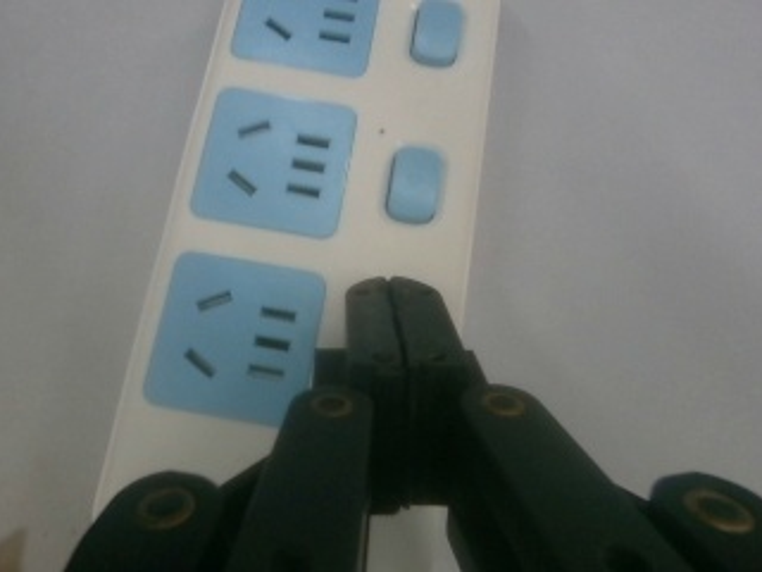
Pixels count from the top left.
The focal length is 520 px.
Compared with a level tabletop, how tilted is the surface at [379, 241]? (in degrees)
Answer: 1°
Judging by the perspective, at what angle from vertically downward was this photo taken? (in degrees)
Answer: 14°
